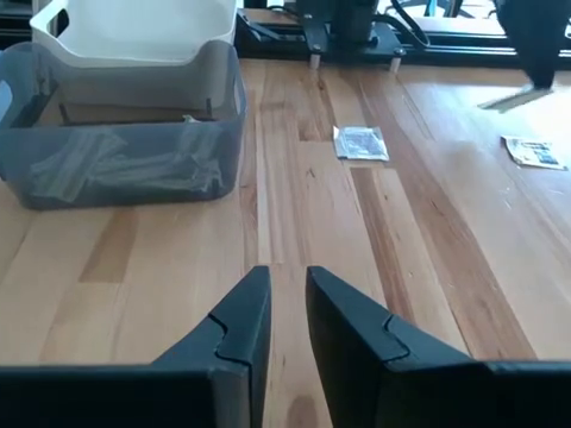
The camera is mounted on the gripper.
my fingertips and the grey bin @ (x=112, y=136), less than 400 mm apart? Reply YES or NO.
YES
